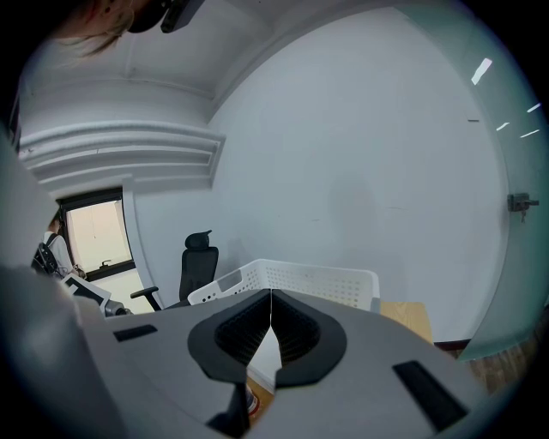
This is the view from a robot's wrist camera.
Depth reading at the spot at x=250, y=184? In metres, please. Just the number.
1.085
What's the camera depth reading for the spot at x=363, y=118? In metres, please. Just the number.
0.497
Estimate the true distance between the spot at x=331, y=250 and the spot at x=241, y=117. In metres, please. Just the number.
1.373
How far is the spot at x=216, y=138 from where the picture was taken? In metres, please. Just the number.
1.149
